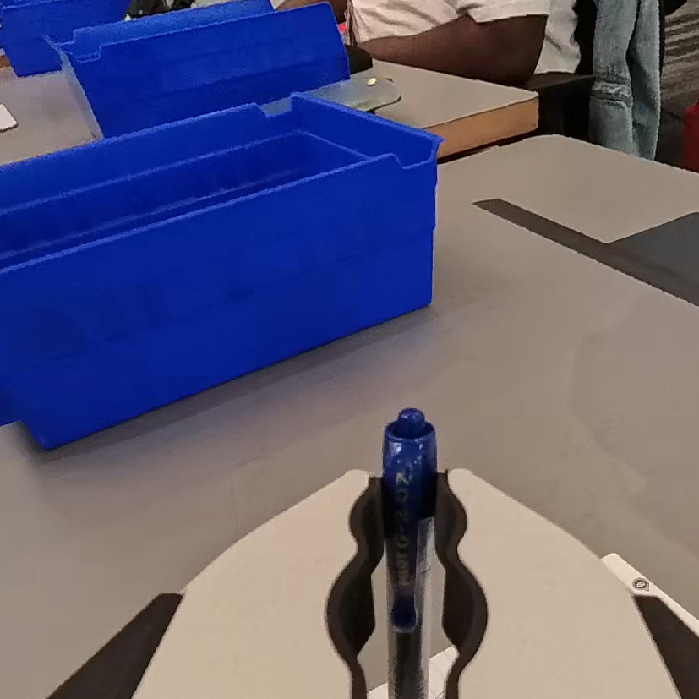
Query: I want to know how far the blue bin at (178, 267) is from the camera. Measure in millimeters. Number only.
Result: 392
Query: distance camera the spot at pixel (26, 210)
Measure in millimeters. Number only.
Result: 540
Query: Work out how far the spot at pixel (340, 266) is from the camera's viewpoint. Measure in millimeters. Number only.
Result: 441
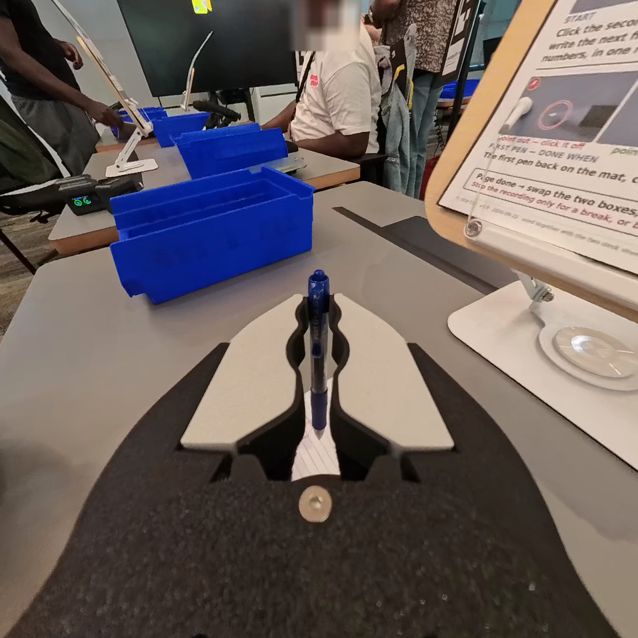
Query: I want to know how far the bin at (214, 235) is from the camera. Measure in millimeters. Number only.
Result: 363
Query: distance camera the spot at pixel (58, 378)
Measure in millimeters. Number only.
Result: 298
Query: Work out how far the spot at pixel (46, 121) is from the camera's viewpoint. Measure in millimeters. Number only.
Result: 1439
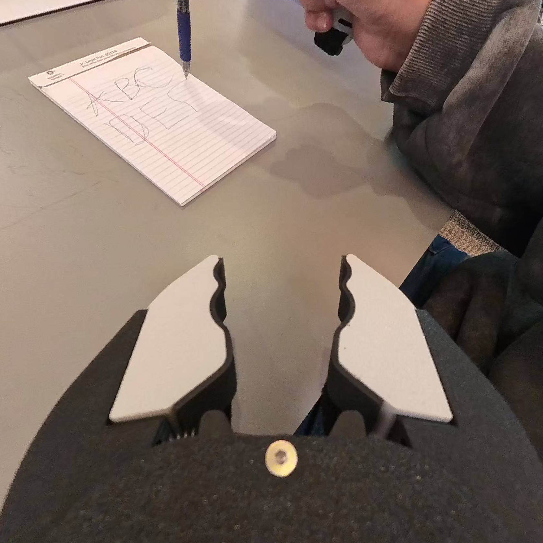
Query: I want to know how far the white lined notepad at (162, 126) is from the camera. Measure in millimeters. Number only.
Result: 264
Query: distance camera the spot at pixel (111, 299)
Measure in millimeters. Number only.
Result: 193
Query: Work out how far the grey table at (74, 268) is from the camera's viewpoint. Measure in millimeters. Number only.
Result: 199
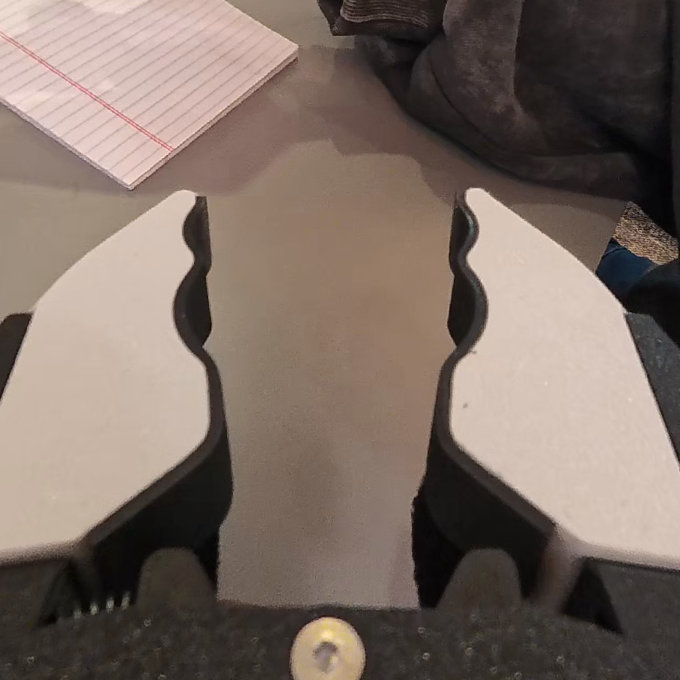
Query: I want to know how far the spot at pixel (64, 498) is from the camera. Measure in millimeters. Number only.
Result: 69
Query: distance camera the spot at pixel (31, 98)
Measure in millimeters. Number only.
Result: 247
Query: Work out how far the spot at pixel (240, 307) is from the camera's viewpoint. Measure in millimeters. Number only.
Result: 234
